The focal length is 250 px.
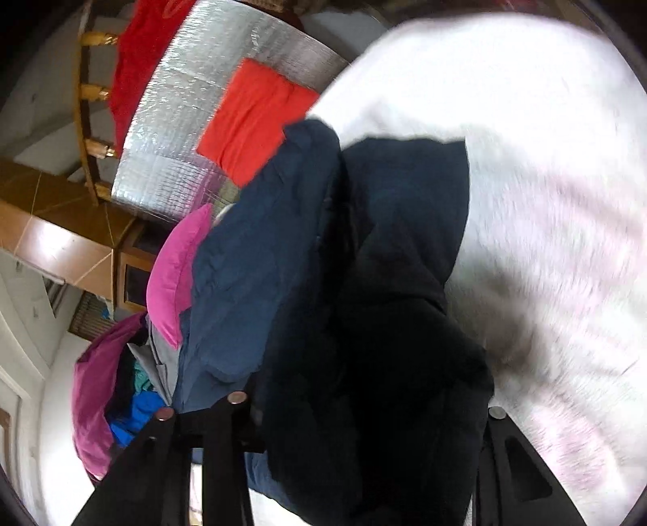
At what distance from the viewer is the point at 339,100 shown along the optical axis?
1.174ft

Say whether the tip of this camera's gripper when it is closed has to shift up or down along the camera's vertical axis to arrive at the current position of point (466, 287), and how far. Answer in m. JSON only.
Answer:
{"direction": "up", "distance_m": 0.035}

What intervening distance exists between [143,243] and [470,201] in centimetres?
120.1

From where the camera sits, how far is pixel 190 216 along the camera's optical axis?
0.595 metres

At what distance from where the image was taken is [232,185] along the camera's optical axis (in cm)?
96.3

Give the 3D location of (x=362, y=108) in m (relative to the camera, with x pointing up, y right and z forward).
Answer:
(0.241, 0.047, 0.277)

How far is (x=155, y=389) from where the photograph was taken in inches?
27.99

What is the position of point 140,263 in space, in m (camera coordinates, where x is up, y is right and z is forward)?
(0.093, -0.817, 0.852)

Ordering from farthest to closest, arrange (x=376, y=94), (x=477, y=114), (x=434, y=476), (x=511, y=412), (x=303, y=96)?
(x=303, y=96), (x=376, y=94), (x=477, y=114), (x=511, y=412), (x=434, y=476)

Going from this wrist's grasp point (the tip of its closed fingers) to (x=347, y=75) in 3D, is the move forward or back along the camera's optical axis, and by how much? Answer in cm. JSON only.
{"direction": "forward", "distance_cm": 28.2}

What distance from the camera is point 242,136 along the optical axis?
661 millimetres

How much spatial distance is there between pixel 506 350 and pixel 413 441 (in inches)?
2.55

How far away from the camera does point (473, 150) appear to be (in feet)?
0.430

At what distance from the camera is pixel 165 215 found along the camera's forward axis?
943mm

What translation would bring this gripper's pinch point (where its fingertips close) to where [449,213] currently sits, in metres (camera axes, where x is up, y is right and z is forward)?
(0.078, 0.070, 0.001)

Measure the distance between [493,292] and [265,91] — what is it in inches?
32.21

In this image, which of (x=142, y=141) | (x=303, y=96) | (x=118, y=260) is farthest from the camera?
(x=118, y=260)

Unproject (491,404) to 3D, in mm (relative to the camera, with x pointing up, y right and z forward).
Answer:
(-54, 74, 85)

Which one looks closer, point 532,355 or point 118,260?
point 532,355

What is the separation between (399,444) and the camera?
0.201ft

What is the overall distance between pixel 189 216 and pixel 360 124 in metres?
0.540

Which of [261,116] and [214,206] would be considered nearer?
[261,116]

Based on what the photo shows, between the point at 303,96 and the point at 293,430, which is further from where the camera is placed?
the point at 303,96

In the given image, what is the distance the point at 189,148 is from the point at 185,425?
1.046 m

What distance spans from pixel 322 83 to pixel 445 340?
3.134ft

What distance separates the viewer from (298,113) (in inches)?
22.88

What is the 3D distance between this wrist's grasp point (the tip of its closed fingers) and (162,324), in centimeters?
64.6
